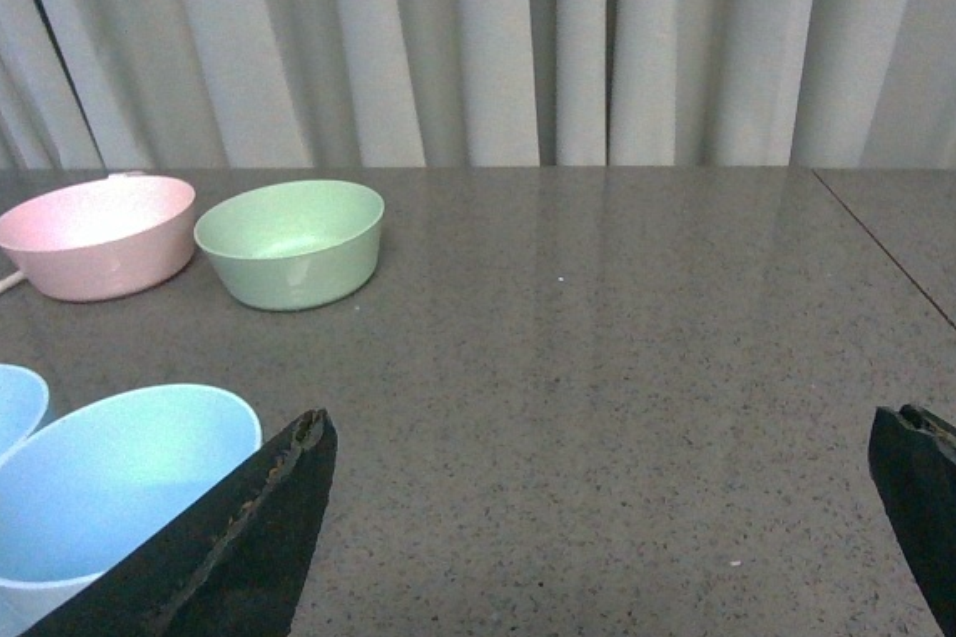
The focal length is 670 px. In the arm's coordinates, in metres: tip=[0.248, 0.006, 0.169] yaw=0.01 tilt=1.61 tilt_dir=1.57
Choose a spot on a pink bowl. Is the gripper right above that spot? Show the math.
Pink bowl: at (86, 261)
Where the gripper would land: below the picture
Error right in the picture ≈ -0.284 m
Error up in the picture ≈ 0.283 m
Picture right, in the arm's axes = (cos(yaw), sin(yaw)) = (cos(0.01), sin(0.01)) = (1.000, 0.010)
Picture up, in the arm's axes = (-sin(yaw), cos(yaw)) = (-0.010, 1.000)
Move = error right · picture right + error up · picture up = -0.284 · (1.000, 0.010) + 0.283 · (-0.010, 1.000) = (-0.287, 0.280) m
Target = tip + move = (0.248, 0.006) + (-0.287, 0.280) = (-0.039, 0.286) m
Length of the move = √((-0.287)² + 0.280²) = 0.401 m
Lined up (within 0.02 m)? 0.401 ≥ 0.02, so no
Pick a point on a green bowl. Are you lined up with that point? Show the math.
Green bowl: at (268, 264)
Where the gripper would land: below the picture
Error right in the picture ≈ -0.163 m
Error up in the picture ≈ 0.265 m
Picture right, in the arm's axes = (cos(yaw), sin(yaw)) = (cos(0.01), sin(0.01)) = (1.000, 0.010)
Picture up, in the arm's axes = (-sin(yaw), cos(yaw)) = (-0.010, 1.000)
Move = error right · picture right + error up · picture up = -0.163 · (1.000, 0.010) + 0.265 · (-0.010, 1.000) = (-0.166, 0.263) m
Target = tip + move = (0.248, 0.006) + (-0.166, 0.263) = (0.082, 0.269) m
Length of the move = √((-0.166)² + 0.263²) = 0.311 m
Lined up (within 0.02 m)? 0.311 ≥ 0.02, so no
